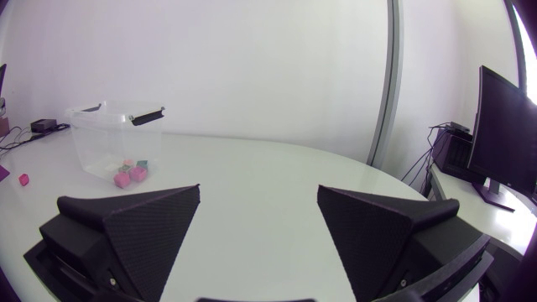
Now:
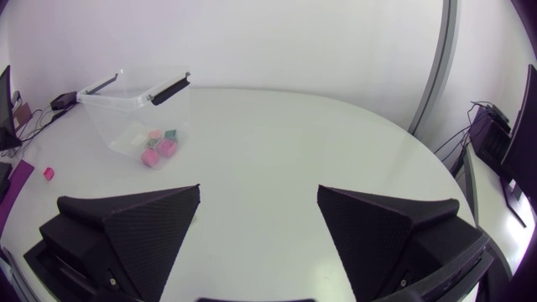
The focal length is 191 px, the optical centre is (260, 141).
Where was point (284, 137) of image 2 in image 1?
[245, 171]
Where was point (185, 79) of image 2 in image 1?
[160, 111]
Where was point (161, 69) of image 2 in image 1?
[139, 104]
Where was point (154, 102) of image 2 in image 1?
[134, 123]
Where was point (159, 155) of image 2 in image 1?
[131, 179]
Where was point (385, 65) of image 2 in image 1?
[339, 107]
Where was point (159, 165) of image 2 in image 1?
[130, 187]
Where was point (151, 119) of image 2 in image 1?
[129, 139]
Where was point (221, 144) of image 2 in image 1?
[187, 176]
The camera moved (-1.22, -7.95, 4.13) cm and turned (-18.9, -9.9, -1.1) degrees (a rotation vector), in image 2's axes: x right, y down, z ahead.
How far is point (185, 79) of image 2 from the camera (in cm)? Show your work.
In image 1: (160, 111)
Lens distortion: too large to triangulate
Depth: about 34.1 cm
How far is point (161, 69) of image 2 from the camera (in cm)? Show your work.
In image 1: (139, 104)
Lens distortion: too large to triangulate
Depth: about 39.5 cm
